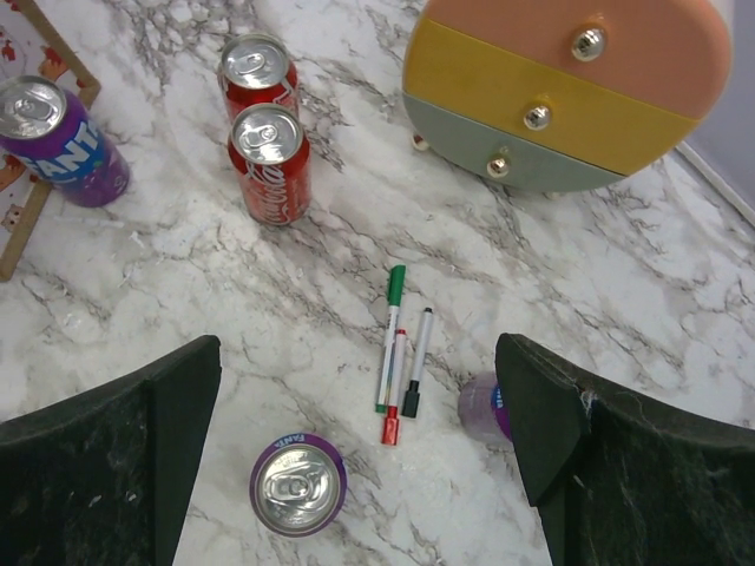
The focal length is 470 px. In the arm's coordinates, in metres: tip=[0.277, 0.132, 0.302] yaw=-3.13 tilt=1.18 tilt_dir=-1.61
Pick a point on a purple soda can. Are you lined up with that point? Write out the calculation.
Purple soda can: at (48, 130)
Going straight down, the gripper lands at: (327, 396)
Gap right in the picture ≈ -0.211 m
Gap up in the picture ≈ 0.181 m
Picture right, in the arm's axes = (cos(yaw), sin(yaw)) = (cos(-3.13), sin(-3.13)) = (-1.000, -0.012)
Picture up, in the arm's axes = (-sin(yaw), cos(yaw)) = (0.012, -1.000)
Move = gap right × picture right + gap up × picture up = -0.211 × (-1.000, -0.012) + 0.181 × (0.012, -1.000) = (0.213, -0.178) m
New position = tip + move = (0.277, 0.132) + (0.213, -0.178) = (0.490, -0.046) m
Length of the move = √(0.213² + (-0.178)²) = 0.278 m
Lined up (within 0.02 m)? 0.278 ≥ 0.02, so no
